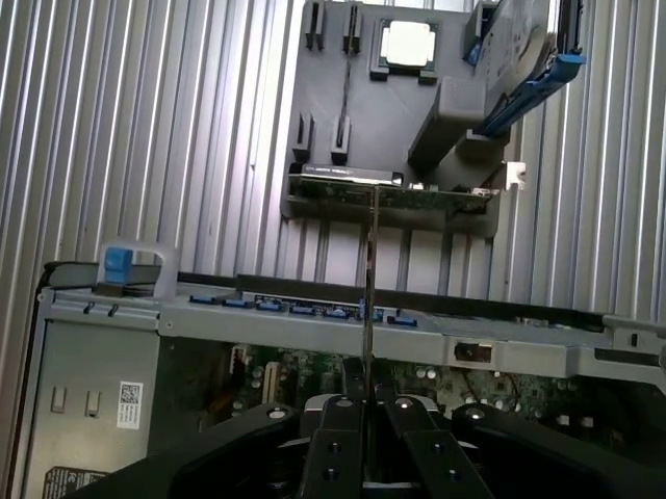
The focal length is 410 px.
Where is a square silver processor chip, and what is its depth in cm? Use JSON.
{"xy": [408, 42], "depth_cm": 38.2}
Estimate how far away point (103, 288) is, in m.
0.233
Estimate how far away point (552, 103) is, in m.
0.396
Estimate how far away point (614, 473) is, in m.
0.076
